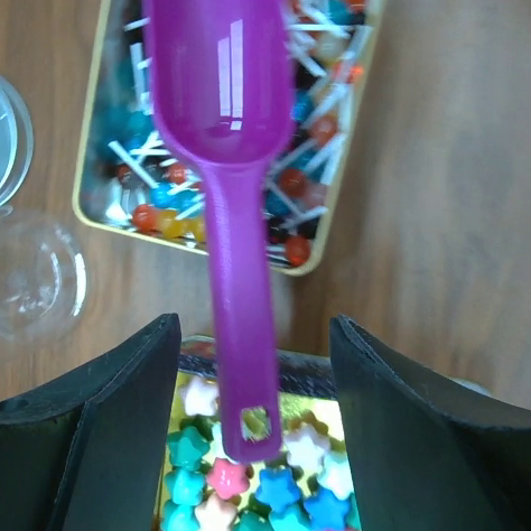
<question>How far does the purple scoop sit from the gripper fingertips? Tell me briefly.</question>
<answer>Around 11.3 cm to the purple scoop.</answer>
